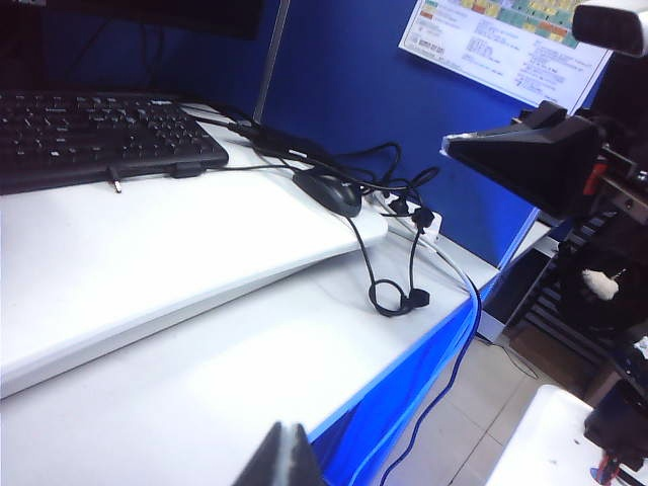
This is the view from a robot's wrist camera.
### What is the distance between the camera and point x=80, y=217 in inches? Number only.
16.7

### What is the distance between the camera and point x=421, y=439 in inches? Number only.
54.9

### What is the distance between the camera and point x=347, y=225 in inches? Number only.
23.1

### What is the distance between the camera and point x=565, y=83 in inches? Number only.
25.1

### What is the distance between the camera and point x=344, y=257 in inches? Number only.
24.2

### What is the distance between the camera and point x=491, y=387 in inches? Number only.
67.1

